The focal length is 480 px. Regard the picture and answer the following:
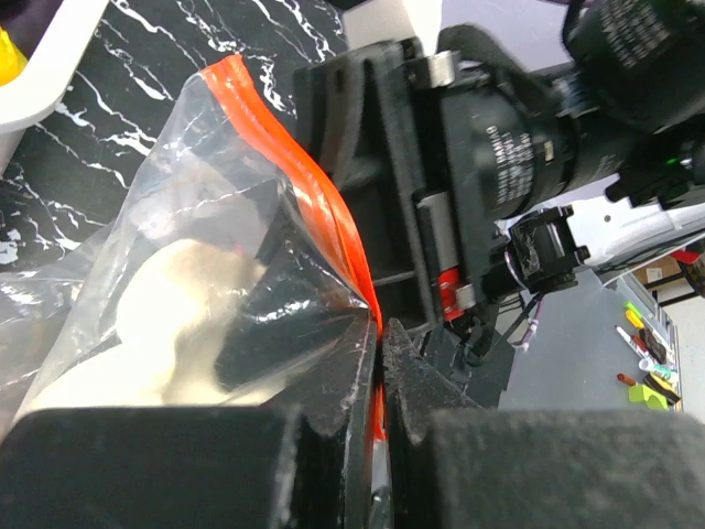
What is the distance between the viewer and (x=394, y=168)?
15.4 cm

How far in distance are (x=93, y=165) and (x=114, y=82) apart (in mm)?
84

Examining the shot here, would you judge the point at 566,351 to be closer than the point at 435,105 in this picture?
No

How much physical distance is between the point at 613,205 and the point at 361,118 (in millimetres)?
379

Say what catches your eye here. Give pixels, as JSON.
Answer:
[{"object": "red-orange zipper", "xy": [301, 193]}]

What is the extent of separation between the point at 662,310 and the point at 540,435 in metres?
1.112

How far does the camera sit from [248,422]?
3.7 cm

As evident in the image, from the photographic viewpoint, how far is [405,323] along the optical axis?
176mm

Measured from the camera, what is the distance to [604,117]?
188mm

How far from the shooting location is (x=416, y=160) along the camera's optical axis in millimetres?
157

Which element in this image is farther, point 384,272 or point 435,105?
point 384,272

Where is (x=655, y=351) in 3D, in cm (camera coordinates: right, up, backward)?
(55.7, -15.9, -82.9)

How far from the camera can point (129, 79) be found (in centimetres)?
41.1

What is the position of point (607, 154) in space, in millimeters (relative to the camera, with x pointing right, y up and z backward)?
(109, 47, -195)

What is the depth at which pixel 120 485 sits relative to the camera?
32mm

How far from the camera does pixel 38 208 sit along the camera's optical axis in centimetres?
33.5

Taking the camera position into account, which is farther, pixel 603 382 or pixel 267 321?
pixel 603 382

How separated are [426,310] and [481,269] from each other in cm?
2.5
